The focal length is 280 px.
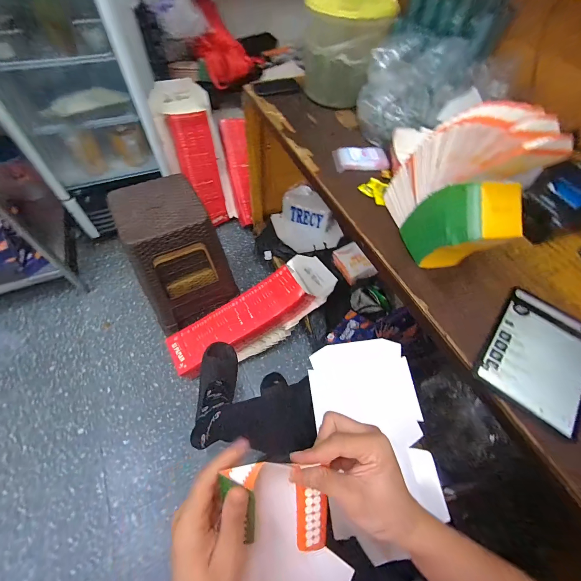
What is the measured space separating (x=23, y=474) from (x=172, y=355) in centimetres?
63.5

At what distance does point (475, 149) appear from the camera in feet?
1.506

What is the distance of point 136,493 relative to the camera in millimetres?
1018

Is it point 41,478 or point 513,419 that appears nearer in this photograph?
point 513,419

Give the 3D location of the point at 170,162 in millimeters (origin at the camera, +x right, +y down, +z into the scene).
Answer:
(-625, -667, 1473)

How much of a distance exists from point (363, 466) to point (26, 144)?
1618 mm

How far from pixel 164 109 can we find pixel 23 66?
49.2cm

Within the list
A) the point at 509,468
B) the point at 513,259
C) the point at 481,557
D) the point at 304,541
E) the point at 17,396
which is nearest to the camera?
the point at 304,541

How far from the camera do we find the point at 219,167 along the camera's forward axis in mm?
1645

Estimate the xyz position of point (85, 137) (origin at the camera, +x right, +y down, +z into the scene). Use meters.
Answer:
(-0.919, -0.684, 1.263)

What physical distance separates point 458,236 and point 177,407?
118.1 centimetres

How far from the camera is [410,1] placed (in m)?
1.032

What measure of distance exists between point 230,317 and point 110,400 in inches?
23.64

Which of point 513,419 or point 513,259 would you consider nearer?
point 513,419

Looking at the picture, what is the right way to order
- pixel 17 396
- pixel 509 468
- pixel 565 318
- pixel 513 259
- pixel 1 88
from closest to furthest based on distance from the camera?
pixel 565 318 → pixel 513 259 → pixel 509 468 → pixel 1 88 → pixel 17 396

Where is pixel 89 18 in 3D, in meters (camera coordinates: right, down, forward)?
(-0.750, -1.015, 1.054)

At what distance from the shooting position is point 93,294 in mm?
1456

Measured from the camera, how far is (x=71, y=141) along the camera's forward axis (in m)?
1.243

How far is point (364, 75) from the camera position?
0.872m

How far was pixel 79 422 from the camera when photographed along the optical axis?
3.706ft

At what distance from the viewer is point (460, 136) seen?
47.3 centimetres

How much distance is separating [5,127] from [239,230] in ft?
3.462

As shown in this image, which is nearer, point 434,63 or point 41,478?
point 434,63
